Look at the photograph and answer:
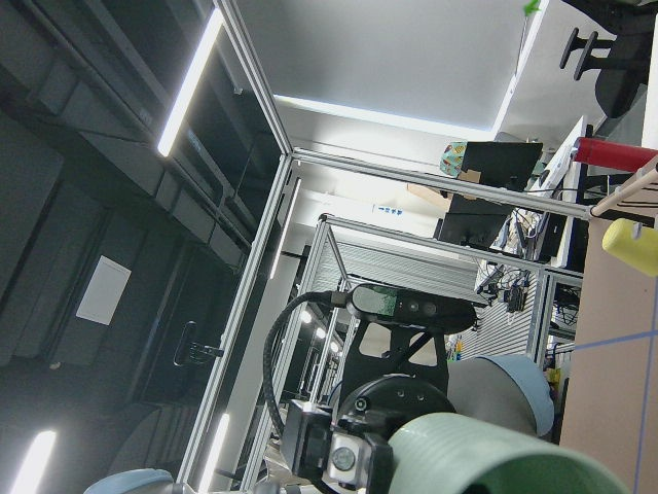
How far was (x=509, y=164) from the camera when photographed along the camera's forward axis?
2142 mm

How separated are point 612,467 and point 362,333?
0.86 meters

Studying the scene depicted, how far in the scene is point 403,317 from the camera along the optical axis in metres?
0.33

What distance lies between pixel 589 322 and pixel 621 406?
0.30 m

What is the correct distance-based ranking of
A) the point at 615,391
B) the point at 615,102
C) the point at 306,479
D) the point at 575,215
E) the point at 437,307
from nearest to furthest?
the point at 306,479
the point at 437,307
the point at 615,391
the point at 575,215
the point at 615,102

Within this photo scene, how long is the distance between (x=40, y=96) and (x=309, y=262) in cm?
179.4

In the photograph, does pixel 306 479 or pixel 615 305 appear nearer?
pixel 306 479

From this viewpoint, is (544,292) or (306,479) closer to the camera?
(306,479)

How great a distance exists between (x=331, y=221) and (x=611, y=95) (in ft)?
5.30

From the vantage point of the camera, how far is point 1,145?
8.820ft

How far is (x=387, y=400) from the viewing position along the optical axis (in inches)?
11.70

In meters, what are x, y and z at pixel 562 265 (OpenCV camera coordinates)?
(0.886, 0.074, 1.810)

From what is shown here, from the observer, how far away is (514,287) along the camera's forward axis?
2.16m

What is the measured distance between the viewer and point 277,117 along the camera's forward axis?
1.23 meters

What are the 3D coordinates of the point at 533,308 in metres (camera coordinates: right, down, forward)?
(0.764, 0.237, 1.792)

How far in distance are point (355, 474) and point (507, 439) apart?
0.220 feet

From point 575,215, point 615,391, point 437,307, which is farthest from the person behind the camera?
point 575,215

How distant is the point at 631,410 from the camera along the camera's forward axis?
2.941 feet

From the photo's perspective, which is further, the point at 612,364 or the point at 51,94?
the point at 51,94

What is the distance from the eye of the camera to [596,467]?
197 mm

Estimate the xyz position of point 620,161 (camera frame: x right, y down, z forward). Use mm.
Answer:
(701, -204, 1147)

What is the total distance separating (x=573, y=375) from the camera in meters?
1.24

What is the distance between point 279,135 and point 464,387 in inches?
40.96
